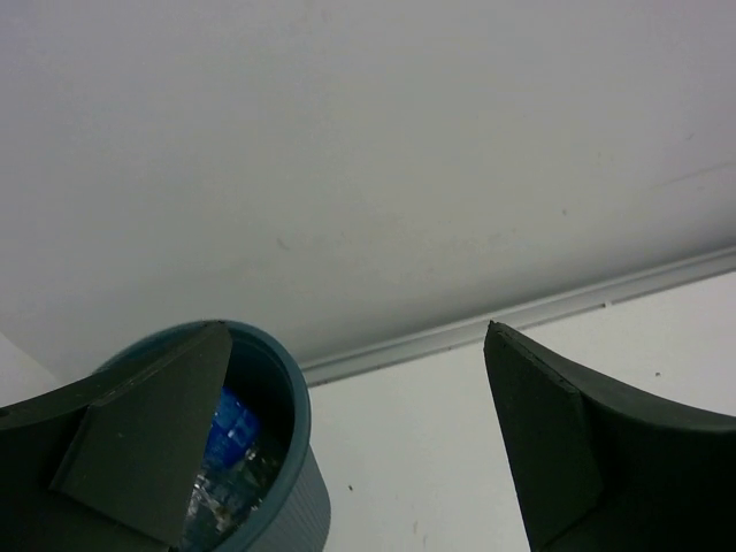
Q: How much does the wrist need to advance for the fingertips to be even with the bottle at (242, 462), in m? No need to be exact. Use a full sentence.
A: The approach-axis offset between the TCP and the bottle at (242, 462) is 0.06 meters.
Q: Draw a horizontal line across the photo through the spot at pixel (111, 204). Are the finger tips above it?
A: No.
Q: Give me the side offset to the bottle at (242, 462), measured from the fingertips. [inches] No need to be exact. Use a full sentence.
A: The left-right offset of the bottle at (242, 462) with respect to the end effector is 5 inches left.
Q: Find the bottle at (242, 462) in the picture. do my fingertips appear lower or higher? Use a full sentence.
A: In the picture, the fingertips appear higher than the bottle at (242, 462).
